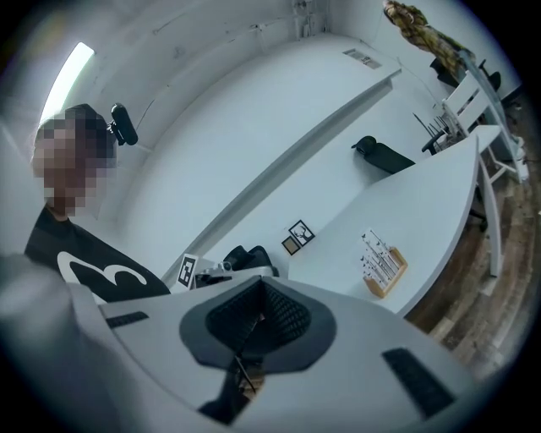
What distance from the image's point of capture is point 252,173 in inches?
41.80

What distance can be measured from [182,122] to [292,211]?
1759mm

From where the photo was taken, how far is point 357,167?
100.5 centimetres

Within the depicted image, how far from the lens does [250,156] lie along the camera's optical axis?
106.5 centimetres

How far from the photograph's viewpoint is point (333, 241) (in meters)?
0.677

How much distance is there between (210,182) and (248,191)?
374 mm

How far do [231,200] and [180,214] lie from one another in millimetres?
636

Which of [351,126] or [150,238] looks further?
[150,238]

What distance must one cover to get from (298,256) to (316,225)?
1.110 ft

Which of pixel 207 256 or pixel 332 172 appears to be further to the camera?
pixel 207 256

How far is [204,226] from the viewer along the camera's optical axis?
1.152m

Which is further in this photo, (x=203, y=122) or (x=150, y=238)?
(x=150, y=238)

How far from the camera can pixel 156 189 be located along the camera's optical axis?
129.9cm

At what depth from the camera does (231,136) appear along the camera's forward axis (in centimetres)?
110.4

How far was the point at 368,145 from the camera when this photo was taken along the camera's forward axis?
853 millimetres

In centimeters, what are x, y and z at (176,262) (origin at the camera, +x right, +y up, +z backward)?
(-106.9, -53.9, -125.0)

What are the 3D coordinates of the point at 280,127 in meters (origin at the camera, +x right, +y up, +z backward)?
(0.106, 0.796, -1.009)

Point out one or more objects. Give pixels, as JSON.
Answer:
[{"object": "holder", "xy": [386, 273]}]
